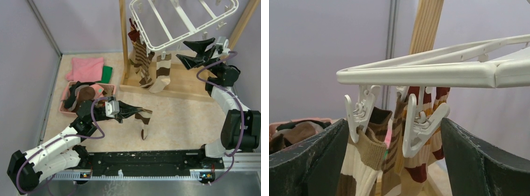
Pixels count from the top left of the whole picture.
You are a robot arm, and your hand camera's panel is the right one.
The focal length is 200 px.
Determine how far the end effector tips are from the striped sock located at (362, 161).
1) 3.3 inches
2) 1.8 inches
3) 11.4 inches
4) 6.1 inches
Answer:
1) 3.3 inches
